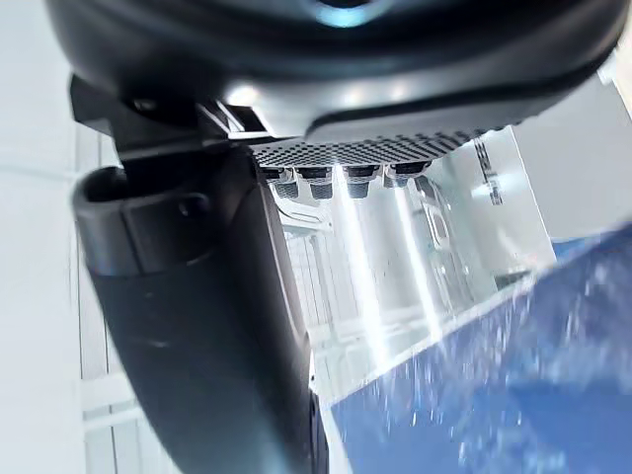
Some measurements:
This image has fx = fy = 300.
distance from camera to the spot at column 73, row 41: 1.7 inches.
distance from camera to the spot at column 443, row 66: 1.8 inches.
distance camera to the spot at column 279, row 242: 2.7 inches.
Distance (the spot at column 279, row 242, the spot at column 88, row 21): 1.9 inches.
